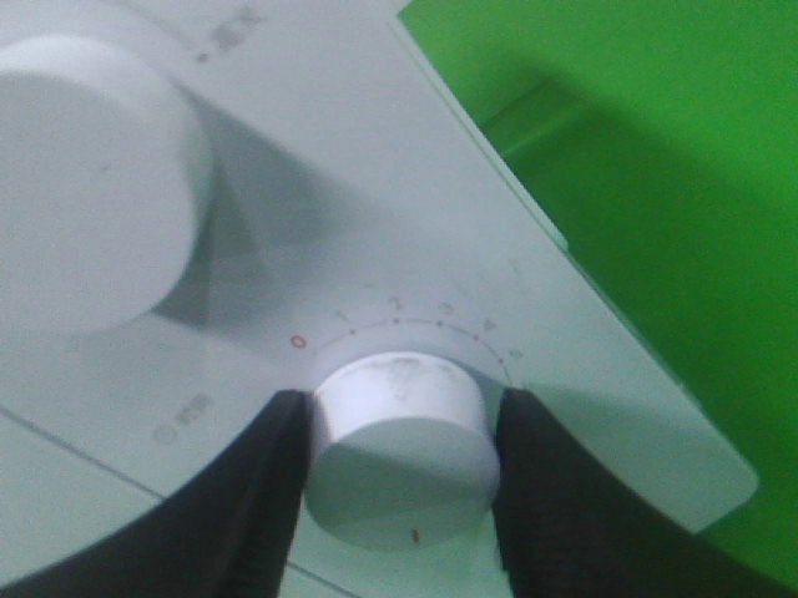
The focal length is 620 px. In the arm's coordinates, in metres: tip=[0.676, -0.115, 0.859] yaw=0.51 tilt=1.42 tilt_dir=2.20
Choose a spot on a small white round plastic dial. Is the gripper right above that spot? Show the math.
Small white round plastic dial: at (395, 465)
Spot straight below the gripper: (400, 437)
Gap right in the picture ≈ 0.003 m
Gap up in the picture ≈ -0.012 m
Picture right, in the arm's axes = (cos(yaw), sin(yaw)) = (cos(0.51), sin(0.51)) = (0.873, 0.488)
Picture up, in the arm's axes = (-sin(yaw), cos(yaw)) = (-0.488, 0.873)
Move = gap right · picture right + gap up · picture up = 0.003 · (0.873, 0.488) + (-0.012) · (-0.488, 0.873) = (0.008, -0.009) m
Goal = tip + move = (0.676, -0.115) + (0.008, -0.009) = (0.684, -0.124) m
Distance to move = √(0.008² + (-0.009)²) = 0.012 m
Lined up (within 0.02 m)? 0.012 < 0.02, so yes
